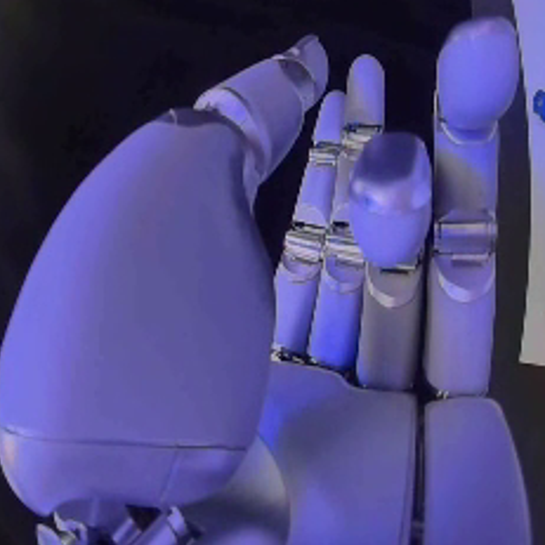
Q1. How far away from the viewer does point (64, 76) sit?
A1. 0.708 m

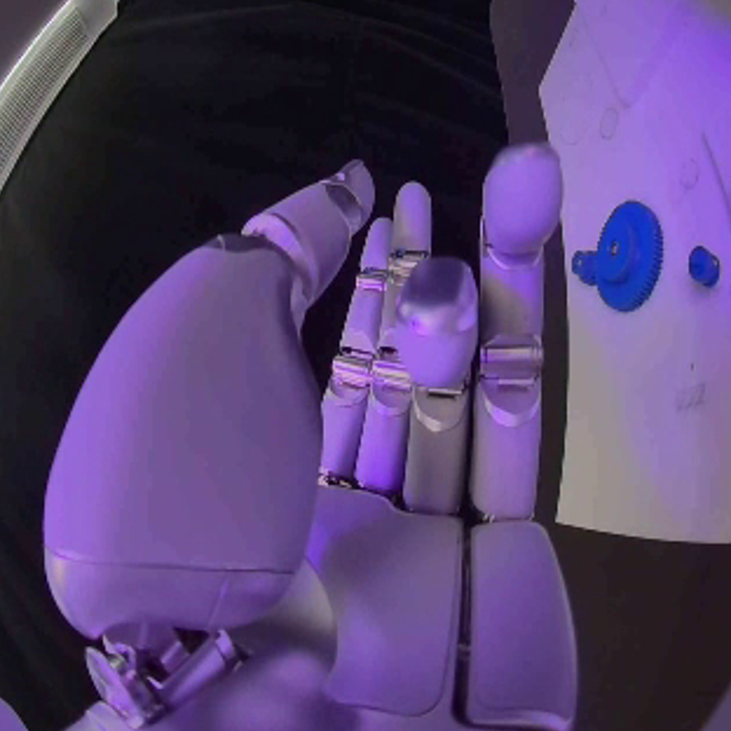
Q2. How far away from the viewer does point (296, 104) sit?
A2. 0.756 m

